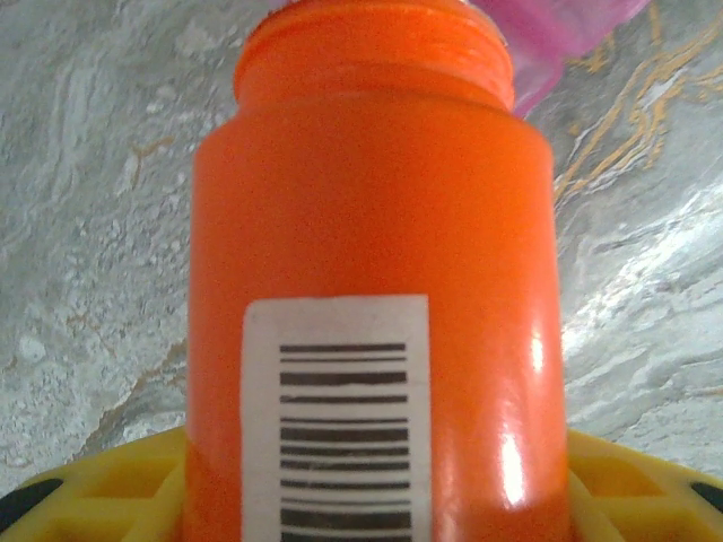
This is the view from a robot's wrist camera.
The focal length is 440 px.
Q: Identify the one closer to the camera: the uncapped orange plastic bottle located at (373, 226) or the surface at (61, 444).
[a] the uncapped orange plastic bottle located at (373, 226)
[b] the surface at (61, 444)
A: [a]
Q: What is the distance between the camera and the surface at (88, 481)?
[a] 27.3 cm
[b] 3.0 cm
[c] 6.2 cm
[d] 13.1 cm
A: [c]
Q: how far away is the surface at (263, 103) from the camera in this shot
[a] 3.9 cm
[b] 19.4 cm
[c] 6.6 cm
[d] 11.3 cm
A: [c]
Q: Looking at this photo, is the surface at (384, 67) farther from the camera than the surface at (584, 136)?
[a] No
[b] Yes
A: [a]
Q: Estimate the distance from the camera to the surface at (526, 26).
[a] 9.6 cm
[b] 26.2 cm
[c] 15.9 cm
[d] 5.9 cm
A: [a]
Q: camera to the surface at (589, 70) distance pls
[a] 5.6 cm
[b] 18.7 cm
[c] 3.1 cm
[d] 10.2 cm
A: [d]
